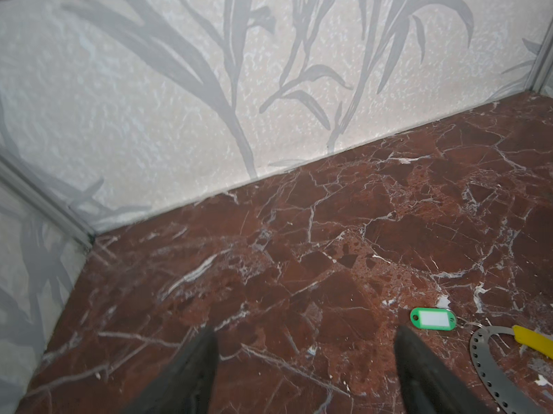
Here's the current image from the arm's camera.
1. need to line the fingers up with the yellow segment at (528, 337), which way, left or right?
Right.
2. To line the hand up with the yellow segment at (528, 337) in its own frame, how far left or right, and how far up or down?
24.6 cm right and 14.6 cm down.
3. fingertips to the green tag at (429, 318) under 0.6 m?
Yes.
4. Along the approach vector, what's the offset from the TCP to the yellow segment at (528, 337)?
10.2 cm.
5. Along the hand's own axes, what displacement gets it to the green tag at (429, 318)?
15.2 cm right, 15.1 cm down and 13.1 cm forward.
